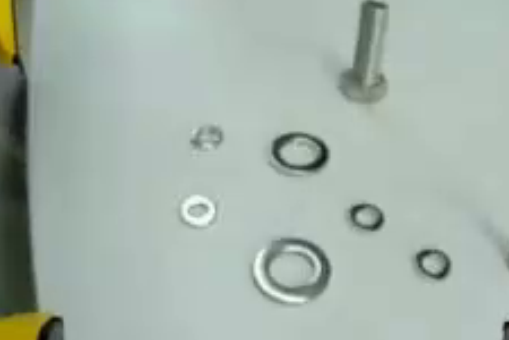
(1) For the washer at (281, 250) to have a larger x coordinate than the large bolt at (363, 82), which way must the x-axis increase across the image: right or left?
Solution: Left.
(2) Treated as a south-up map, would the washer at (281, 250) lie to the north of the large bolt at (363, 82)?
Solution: Yes.
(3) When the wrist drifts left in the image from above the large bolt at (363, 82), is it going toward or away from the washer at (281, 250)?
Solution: Toward.
